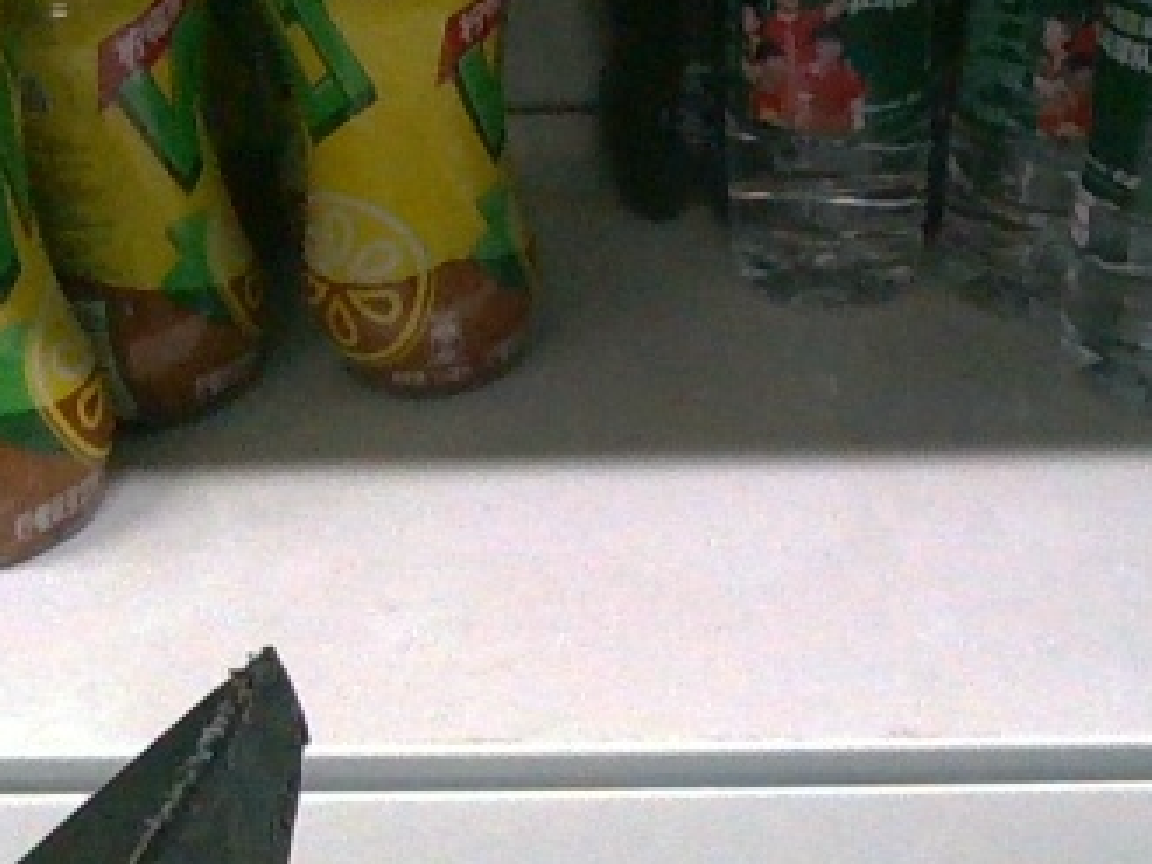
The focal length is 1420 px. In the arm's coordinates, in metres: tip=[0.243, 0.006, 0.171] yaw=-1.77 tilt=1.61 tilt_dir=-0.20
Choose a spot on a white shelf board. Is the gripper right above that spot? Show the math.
White shelf board: pixel (761, 603)
Where the gripper would land: below the picture
Error right in the picture ≈ -0.004 m
Error up in the picture ≈ 0.196 m
Picture right, in the arm's axes = (cos(yaw), sin(yaw)) = (cos(-1.77), sin(-1.77)) = (-0.198, -0.980)
Picture up, in the arm's axes = (-sin(yaw), cos(yaw)) = (0.980, -0.198)
Move = error right × picture right + error up × picture up = -0.004 × (-0.198, -0.980) + 0.196 × (0.980, -0.198) = (0.193, -0.035) m
Goal = tip + move = (0.243, 0.006) + (0.193, -0.035) = (0.436, -0.029) m
Distance to move = √(0.193² + (-0.035)²) = 0.196 m
Lined up (within 0.02 m)? 0.196 ≥ 0.02, so no
